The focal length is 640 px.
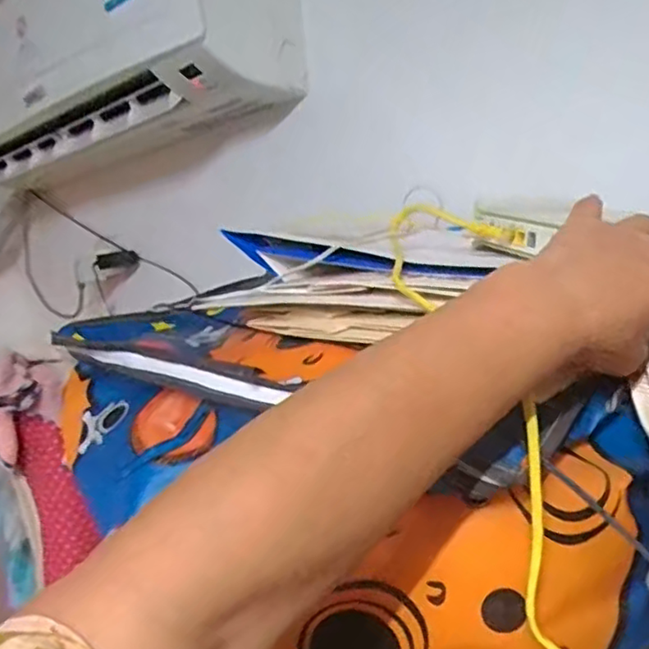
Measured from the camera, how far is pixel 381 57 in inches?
39.12

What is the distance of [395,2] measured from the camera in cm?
97.3

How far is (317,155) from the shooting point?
106.5 centimetres

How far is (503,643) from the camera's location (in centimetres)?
34.9

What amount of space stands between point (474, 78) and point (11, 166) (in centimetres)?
91.0

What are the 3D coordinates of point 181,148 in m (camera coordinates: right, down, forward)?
(-0.237, -0.295, 1.109)

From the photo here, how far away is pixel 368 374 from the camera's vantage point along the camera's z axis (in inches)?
10.45

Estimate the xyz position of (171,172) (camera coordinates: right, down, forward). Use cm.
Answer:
(-27.1, -26.9, 117.6)

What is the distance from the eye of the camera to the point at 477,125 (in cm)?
108.7

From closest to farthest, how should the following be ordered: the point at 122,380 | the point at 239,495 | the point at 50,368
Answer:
1. the point at 239,495
2. the point at 122,380
3. the point at 50,368

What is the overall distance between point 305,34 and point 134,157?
37.0 centimetres

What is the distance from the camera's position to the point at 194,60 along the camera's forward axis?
0.86 metres

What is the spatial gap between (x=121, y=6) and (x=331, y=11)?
11.69 inches

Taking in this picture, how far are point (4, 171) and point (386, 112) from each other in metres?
0.80

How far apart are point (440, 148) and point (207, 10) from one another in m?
0.45

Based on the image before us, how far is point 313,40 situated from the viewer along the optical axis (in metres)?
0.97

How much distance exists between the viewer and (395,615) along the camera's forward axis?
13.83 inches

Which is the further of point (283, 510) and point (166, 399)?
point (166, 399)

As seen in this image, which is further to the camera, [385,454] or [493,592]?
[493,592]

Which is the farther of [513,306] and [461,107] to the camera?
[461,107]

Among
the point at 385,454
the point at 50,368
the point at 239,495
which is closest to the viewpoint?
the point at 239,495

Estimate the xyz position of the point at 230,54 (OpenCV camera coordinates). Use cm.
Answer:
(-12.3, -36.0, 88.1)

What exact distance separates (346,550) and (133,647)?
3.10 inches
